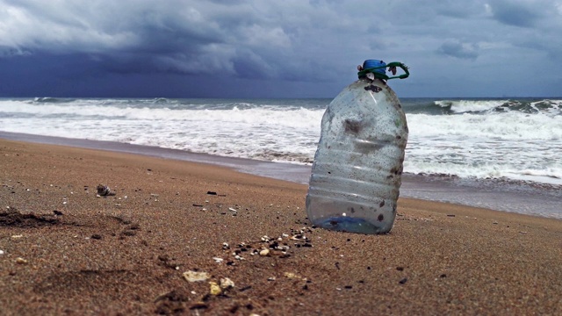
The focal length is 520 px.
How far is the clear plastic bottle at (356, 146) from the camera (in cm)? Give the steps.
Edges: (375, 59), (346, 232)
True size: about 33.0 cm
Size in pixels = sqrt((375 - 346)^2 + (232 - 59)^2) = 175 px
Distance from the camera = focal length * true size / size in pixels = 520 * 33.0 / 175 = 98.1 cm
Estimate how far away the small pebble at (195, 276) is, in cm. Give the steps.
Edges: (182, 276), (209, 276)
True size: about 3.2 cm
Size in pixels = 209 - 182 = 27 px
Distance from the camera = focal length * true size / size in pixels = 520 * 3.2 / 27 = 61.6 cm
